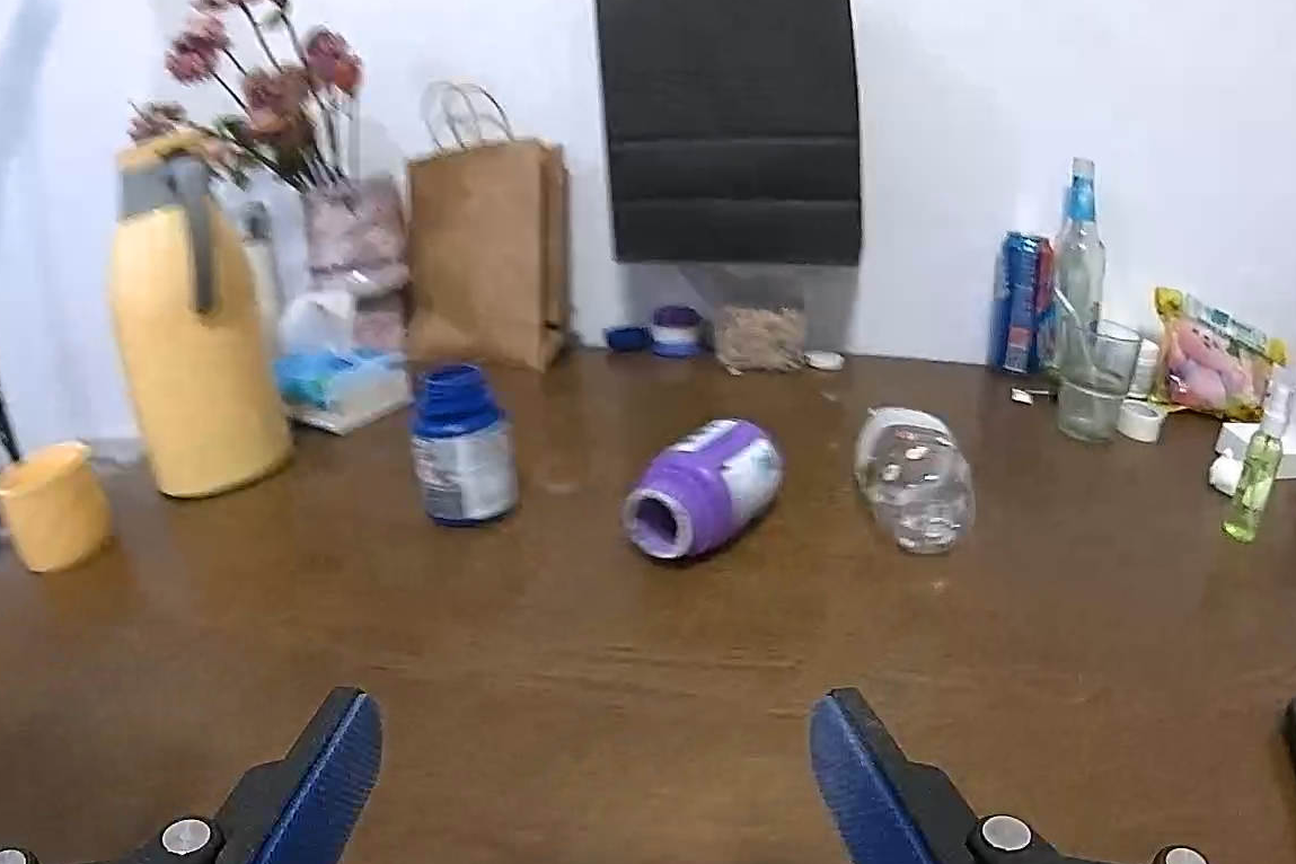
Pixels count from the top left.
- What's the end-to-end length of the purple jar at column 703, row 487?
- approx. 10.8 cm
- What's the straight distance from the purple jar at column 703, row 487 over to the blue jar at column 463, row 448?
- approx. 15.4 cm
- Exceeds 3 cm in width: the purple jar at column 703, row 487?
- yes
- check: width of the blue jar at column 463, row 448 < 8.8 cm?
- yes
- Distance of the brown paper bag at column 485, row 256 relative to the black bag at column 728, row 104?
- approx. 32.2 cm
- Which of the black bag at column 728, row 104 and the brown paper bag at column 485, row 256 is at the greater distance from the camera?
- the brown paper bag
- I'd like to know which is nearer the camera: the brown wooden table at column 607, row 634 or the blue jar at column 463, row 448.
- the brown wooden table
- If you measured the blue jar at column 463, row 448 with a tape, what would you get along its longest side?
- approx. 10.7 cm
